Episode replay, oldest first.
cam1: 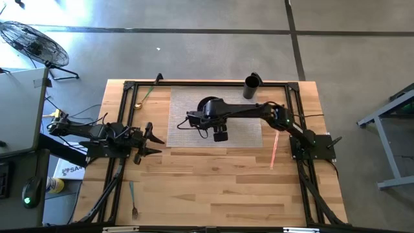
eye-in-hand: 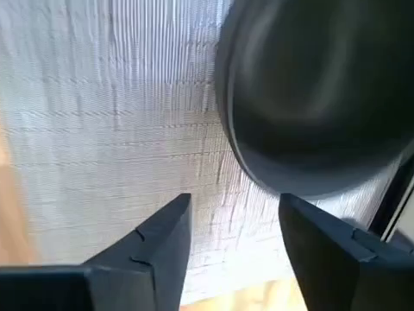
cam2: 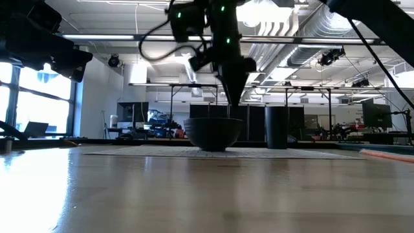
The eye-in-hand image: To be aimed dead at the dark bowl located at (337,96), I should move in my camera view up.
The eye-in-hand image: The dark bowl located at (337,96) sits 18.5cm from the camera.
